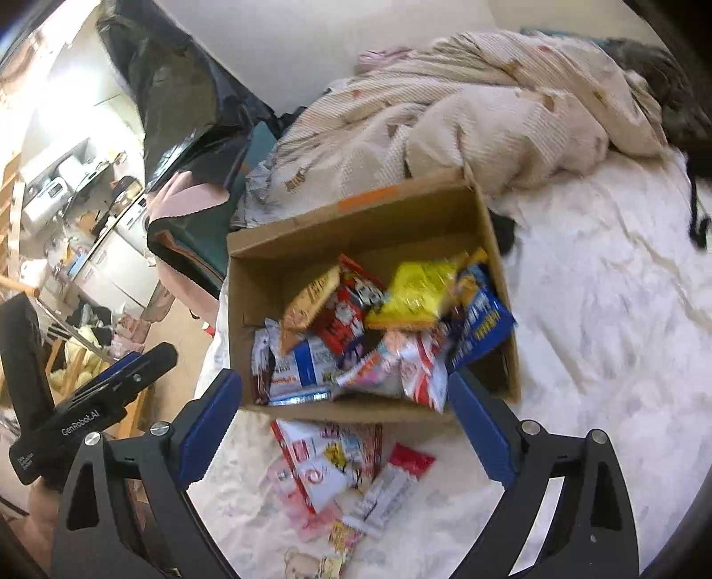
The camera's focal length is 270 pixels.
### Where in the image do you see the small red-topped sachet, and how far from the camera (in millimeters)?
(396, 486), 213 millimetres

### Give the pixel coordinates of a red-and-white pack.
(329, 459)

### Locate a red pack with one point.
(352, 307)

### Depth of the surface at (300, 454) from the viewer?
around 225 millimetres

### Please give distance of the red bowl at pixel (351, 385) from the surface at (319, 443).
I can't spot any red bowl.

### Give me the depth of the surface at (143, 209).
around 2228 millimetres

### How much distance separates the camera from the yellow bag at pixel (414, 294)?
around 226 millimetres

